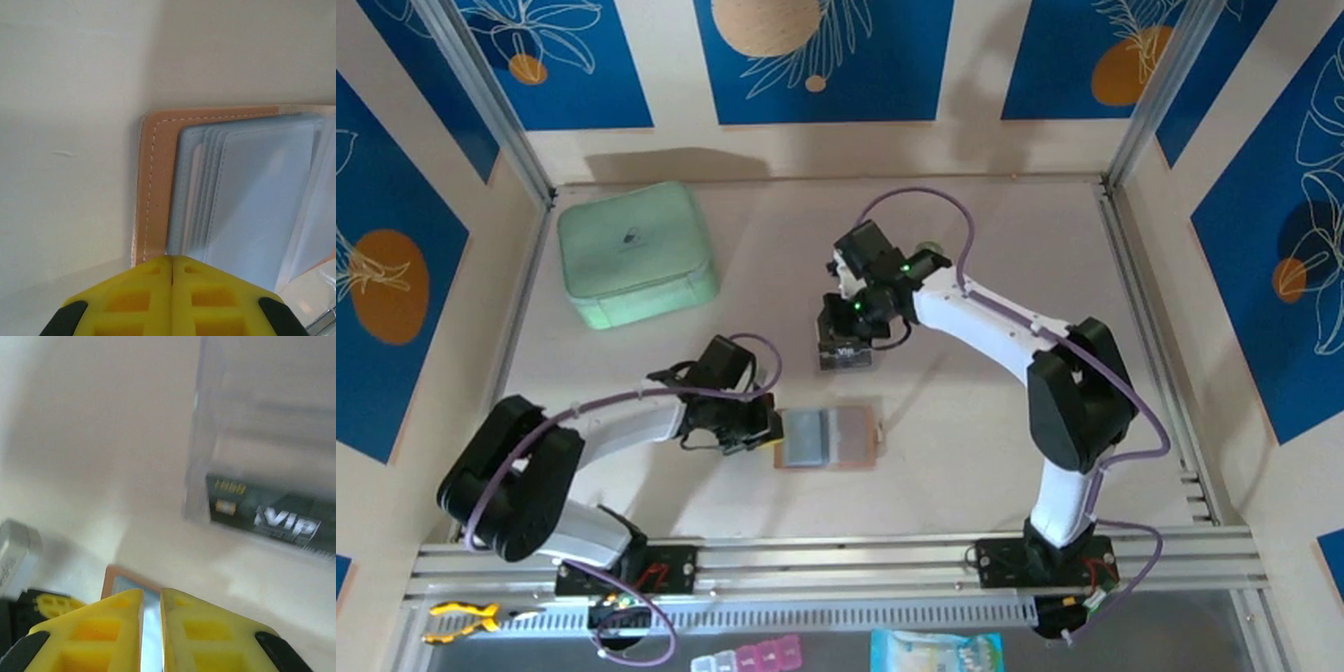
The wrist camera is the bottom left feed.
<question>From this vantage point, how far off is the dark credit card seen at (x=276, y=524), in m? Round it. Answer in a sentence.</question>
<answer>Seen from the camera, the dark credit card seen at (x=276, y=524) lies at a depth of 0.15 metres.</answer>
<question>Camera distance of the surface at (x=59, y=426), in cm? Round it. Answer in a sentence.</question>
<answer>The surface at (x=59, y=426) has a depth from the camera of 24 centimetres.</answer>
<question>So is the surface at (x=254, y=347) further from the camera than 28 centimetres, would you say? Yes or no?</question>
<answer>No.</answer>
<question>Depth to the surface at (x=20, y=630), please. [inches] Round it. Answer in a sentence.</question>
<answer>In this image, the depth of the surface at (x=20, y=630) is roughly 7 inches.</answer>
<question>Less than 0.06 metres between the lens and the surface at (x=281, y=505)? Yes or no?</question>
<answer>No.</answer>
